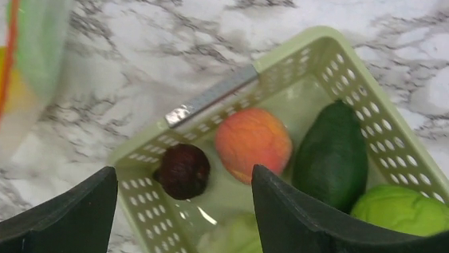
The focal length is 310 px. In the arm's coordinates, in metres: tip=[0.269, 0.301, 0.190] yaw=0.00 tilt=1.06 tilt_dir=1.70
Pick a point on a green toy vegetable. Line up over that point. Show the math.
Green toy vegetable: at (396, 208)
Spot straight below the gripper: (229, 180)
Error right in the image ≈ 0.119 m
Error up in the image ≈ -0.022 m
Image right, in the arm's axes = (cos(yaw), sin(yaw)) = (cos(0.00), sin(0.00)) = (1.000, 0.000)
Image up, in the arm's axes = (-sin(yaw), cos(yaw)) = (0.000, 1.000)
Move = error right × image right + error up × image up = 0.119 × (1.000, 0.000) + (-0.022) × (0.000, 1.000) = (0.119, -0.022) m
New position = tip + move = (0.269, 0.301) + (0.119, -0.022) = (0.388, 0.279) m
Distance to move = √(0.119² + (-0.022)²) = 0.121 m
Lined up to begin with (within 0.02 m)? 0.121 ≥ 0.02, so no
